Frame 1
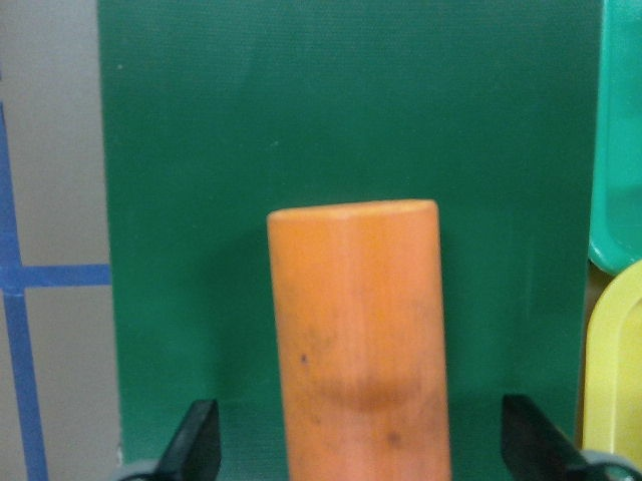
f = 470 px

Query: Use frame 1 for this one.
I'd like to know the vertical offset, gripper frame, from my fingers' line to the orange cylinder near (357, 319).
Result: up by 1.7in
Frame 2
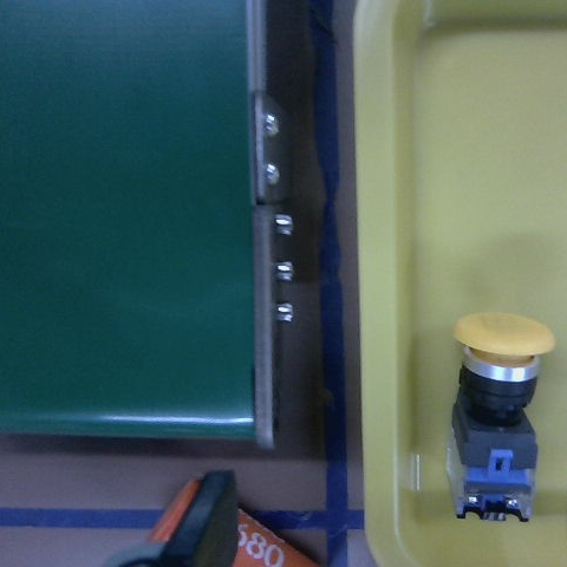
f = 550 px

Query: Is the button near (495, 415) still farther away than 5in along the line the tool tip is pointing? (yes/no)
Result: no
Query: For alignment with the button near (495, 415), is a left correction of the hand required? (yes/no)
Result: no
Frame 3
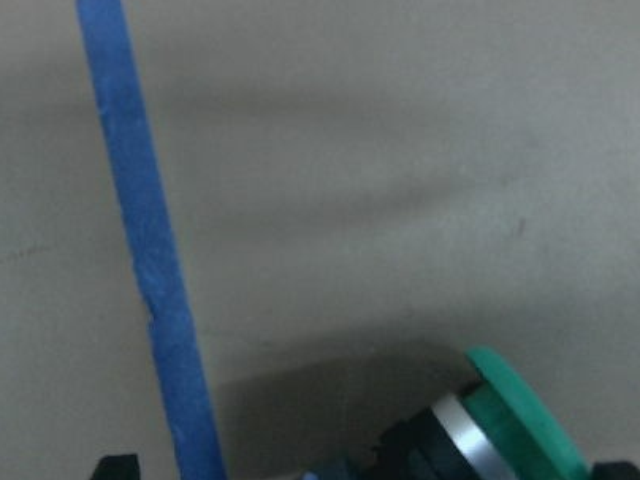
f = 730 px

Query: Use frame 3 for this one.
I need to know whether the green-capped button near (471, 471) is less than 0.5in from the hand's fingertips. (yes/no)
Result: no
